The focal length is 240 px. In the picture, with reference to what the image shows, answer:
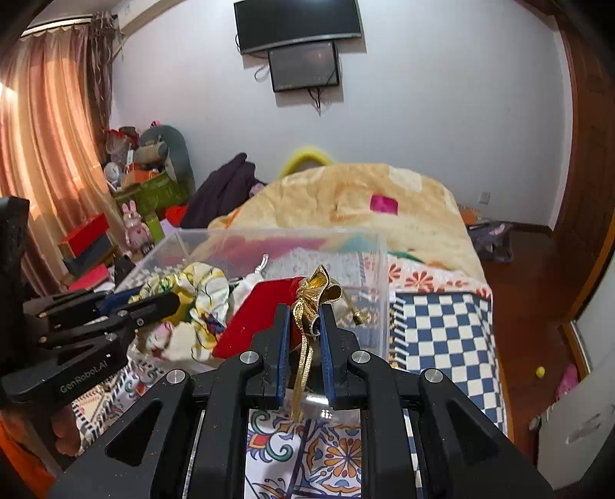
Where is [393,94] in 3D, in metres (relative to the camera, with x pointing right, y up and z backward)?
(0.552, 0.952, -1.096)

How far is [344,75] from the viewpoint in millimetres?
1091

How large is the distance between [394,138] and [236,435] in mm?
1557

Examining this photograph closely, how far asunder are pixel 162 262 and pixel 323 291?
0.224 metres

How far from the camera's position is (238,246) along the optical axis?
26.3cm

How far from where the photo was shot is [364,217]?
595 mm

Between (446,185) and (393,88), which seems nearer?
(393,88)

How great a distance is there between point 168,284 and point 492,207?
6.465ft

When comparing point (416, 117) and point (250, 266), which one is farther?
point (416, 117)

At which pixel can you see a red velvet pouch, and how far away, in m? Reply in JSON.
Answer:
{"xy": [253, 319], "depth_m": 0.137}

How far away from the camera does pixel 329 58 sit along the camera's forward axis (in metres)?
0.986

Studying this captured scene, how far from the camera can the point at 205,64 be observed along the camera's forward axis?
1.136 meters

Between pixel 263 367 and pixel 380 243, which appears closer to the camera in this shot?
pixel 263 367

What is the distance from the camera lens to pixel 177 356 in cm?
12.3

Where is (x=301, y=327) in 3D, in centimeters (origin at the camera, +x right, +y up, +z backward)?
(0.0, -3.5, -11.1)

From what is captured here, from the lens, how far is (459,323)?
192mm

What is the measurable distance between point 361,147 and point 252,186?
81.5 cm

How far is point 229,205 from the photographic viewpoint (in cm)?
81.8
